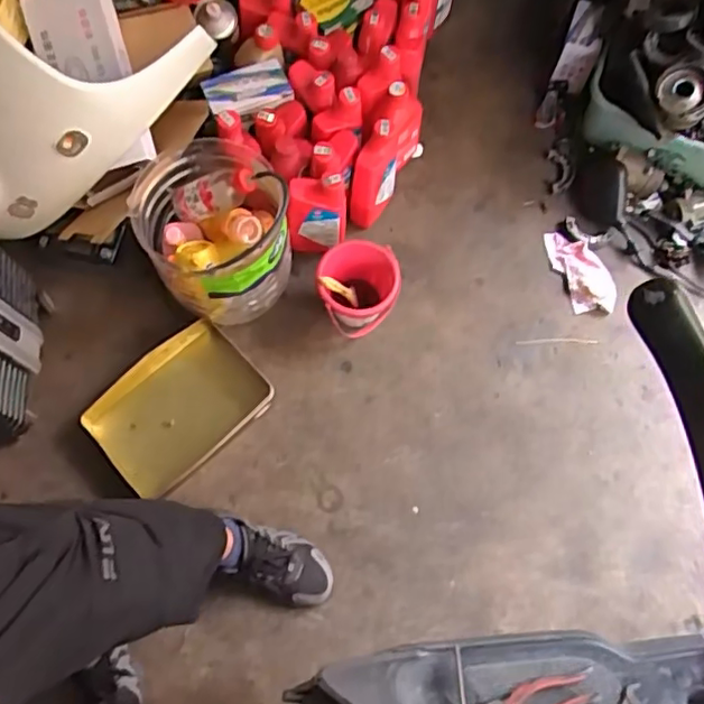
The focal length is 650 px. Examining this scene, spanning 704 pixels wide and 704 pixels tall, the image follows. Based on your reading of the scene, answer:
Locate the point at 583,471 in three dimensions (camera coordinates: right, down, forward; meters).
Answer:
(0.443, 0.228, 1.246)

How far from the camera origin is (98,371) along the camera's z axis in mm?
1294

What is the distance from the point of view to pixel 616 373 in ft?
4.297

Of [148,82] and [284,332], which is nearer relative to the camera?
[148,82]

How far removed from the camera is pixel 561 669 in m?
0.848

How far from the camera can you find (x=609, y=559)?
1.178 meters

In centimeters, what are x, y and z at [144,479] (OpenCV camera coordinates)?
(-39.3, 24.0, 123.0)

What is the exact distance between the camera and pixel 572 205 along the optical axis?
141.3 centimetres

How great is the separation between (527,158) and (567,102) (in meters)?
0.179

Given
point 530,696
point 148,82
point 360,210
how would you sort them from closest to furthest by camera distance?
point 530,696 < point 148,82 < point 360,210

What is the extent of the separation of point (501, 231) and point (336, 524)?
0.724 metres

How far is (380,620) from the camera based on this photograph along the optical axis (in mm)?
1166

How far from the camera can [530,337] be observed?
1349mm

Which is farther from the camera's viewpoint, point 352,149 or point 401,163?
point 401,163

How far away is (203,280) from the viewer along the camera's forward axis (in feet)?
3.602

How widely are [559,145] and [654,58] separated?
24.4 cm

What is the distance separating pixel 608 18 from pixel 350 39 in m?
0.553

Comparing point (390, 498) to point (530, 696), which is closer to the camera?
point (530, 696)

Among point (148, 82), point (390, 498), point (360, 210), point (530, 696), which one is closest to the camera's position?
point (530, 696)

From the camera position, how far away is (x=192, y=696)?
43.84 inches

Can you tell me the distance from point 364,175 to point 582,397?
61.5cm

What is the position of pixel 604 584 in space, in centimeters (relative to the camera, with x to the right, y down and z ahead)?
(45.3, 41.7, 116.7)

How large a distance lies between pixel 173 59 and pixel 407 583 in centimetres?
98.2
